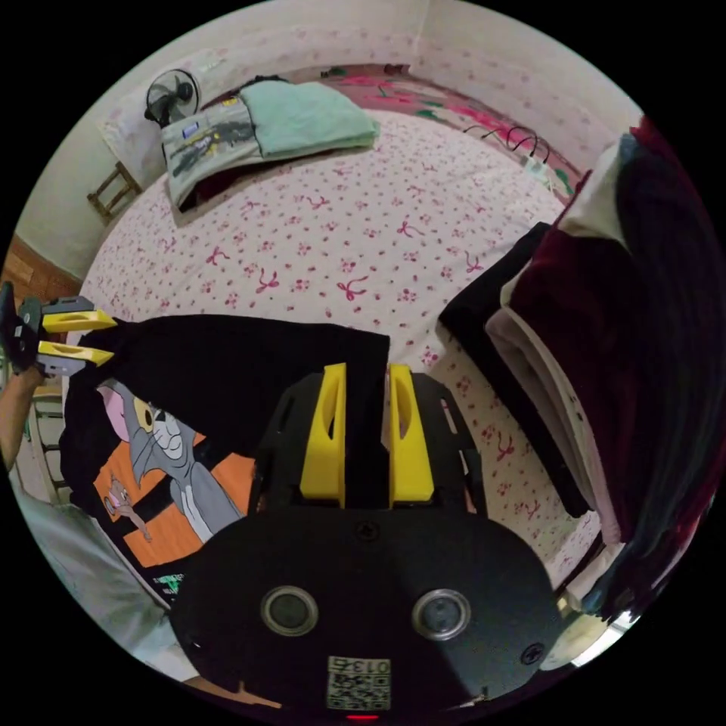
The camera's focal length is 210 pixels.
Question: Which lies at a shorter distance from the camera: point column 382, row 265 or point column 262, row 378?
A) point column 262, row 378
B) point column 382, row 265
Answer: A)

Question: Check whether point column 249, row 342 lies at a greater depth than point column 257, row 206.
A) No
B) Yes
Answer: A)

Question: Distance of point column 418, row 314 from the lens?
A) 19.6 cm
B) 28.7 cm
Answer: A)

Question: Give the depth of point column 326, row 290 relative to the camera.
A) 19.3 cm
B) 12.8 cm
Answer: A)

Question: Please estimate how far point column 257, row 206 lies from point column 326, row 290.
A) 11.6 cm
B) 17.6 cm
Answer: B)

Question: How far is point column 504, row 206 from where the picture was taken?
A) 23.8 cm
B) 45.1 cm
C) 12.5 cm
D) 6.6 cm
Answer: A)

